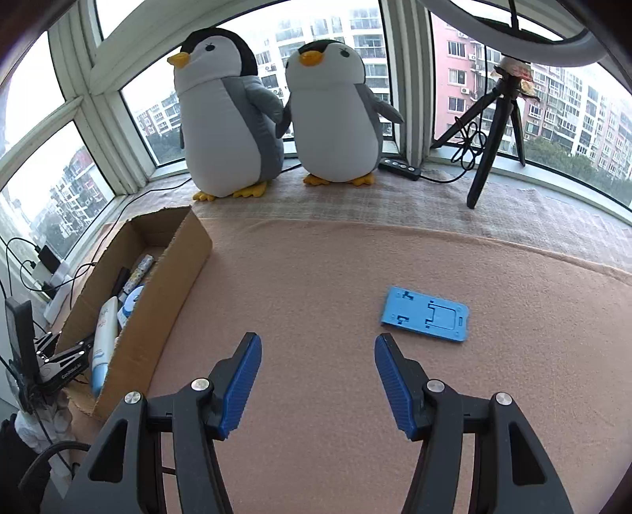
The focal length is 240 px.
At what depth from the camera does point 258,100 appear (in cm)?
27.3

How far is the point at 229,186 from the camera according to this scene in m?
0.354

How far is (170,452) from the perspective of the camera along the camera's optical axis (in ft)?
0.497

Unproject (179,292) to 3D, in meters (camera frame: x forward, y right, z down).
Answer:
(0.241, -0.153, 0.020)

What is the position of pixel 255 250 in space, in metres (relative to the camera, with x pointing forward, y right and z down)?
(0.283, -0.073, -0.029)

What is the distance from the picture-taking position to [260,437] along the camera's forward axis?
0.159 meters

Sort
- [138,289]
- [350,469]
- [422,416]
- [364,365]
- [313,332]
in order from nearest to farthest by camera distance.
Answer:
[422,416], [350,469], [364,365], [313,332], [138,289]

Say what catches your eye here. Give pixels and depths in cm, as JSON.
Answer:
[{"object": "black control strip", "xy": [399, 168], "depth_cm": 33.0}, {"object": "box", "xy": [170, 285], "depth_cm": 22.4}, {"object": "flat blue phone stand", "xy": [427, 314], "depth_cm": 19.2}, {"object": "black tripod", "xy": [494, 131], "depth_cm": 20.3}]

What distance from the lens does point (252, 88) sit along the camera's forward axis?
0.263m

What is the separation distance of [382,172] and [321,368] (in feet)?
0.983

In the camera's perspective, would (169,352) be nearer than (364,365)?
No

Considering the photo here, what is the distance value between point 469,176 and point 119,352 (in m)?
0.502

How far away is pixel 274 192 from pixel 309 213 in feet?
0.287

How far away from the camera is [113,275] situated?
0.275 metres

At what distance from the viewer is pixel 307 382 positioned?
0.599 ft

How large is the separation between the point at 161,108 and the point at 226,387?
64.6cm

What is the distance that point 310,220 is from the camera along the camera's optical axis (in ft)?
0.968

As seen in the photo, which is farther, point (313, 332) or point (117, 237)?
point (117, 237)
